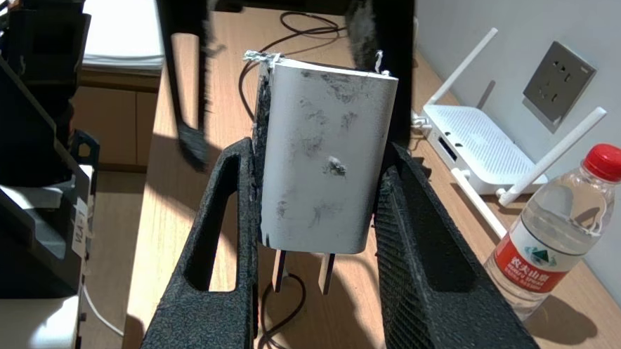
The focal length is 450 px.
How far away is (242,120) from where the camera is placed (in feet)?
2.298

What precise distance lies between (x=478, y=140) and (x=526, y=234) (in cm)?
32.6

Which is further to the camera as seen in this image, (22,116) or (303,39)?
(303,39)

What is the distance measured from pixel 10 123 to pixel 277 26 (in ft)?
2.756

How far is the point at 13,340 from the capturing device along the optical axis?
0.224 m

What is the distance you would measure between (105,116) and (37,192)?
129.3 cm

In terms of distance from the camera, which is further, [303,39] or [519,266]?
[303,39]

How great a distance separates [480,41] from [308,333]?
0.708 m

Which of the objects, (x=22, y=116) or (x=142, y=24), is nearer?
(x=22, y=116)

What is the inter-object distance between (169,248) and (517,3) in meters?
0.723

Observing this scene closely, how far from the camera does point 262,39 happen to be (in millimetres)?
953

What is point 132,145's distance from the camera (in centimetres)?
150.1

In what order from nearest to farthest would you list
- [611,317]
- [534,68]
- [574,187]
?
1. [574,187]
2. [611,317]
3. [534,68]

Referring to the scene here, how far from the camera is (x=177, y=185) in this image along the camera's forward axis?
1.786 feet

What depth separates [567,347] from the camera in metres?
0.481

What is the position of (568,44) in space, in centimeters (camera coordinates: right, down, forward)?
(38.8, -19.7, 70.6)

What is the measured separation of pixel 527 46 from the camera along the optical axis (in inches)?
30.91

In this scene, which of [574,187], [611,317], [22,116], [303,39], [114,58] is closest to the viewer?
[22,116]

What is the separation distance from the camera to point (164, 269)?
17.59 inches

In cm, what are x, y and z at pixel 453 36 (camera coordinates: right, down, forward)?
(30.8, -30.0, 100.0)

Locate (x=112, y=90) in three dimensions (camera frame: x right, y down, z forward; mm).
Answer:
(-634, -269, 1388)

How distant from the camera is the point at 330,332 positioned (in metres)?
0.435

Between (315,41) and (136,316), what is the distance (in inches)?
29.46
